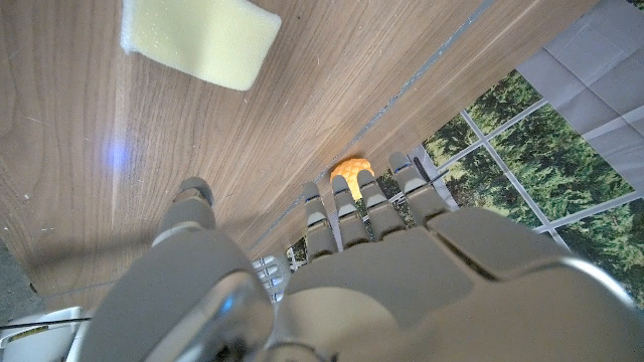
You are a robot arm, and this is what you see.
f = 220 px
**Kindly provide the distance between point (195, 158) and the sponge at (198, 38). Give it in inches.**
6.5

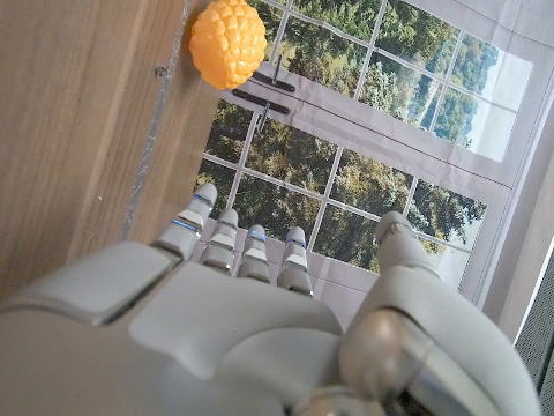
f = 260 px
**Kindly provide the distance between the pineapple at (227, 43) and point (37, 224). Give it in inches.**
9.5

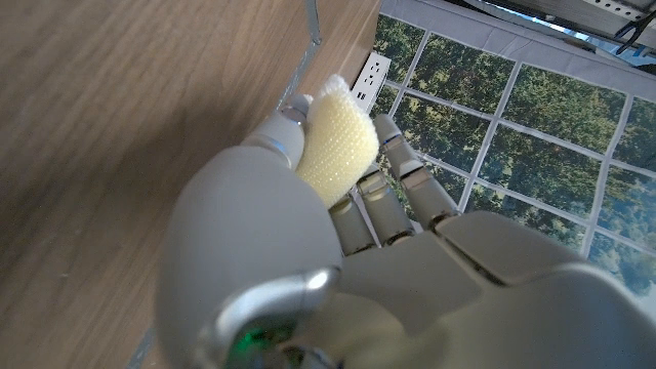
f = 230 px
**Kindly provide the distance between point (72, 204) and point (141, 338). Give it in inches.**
5.3

